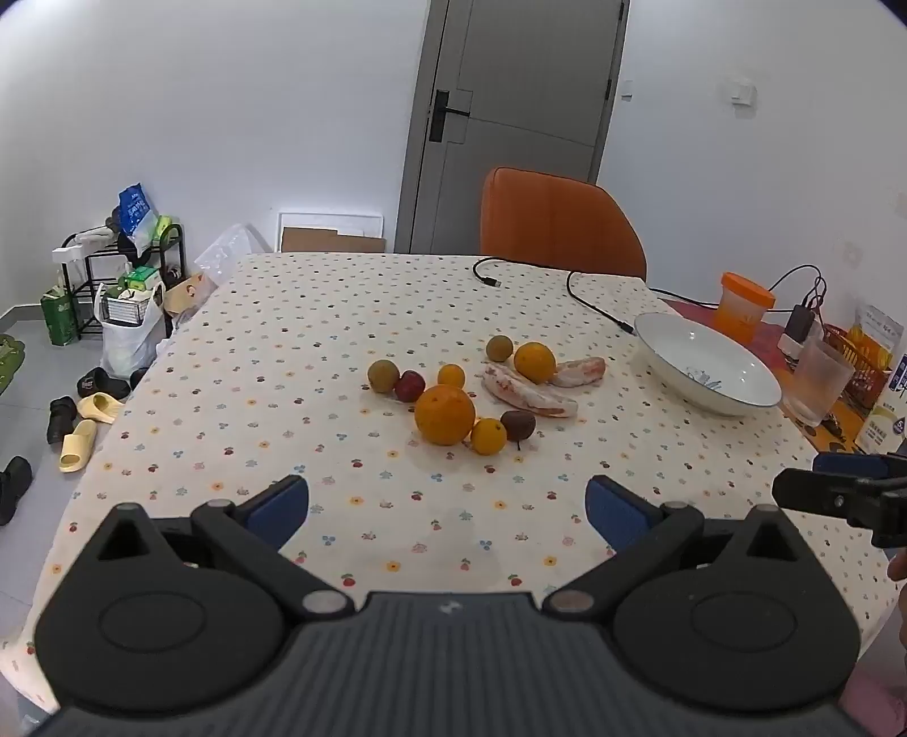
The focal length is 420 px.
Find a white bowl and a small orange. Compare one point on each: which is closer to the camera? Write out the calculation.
White bowl: pixel (691, 356), depth: about 48.7 cm
Small orange: pixel (445, 413), depth: about 28.4 cm
Comparison: 28.4 < 48.7
Closer: small orange
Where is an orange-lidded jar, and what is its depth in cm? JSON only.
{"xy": [744, 300], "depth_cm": 54.0}
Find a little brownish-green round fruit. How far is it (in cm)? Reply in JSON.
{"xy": [382, 372], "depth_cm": 32.6}
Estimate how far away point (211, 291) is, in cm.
162.1
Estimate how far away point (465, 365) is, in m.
0.397
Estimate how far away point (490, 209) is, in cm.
71.9
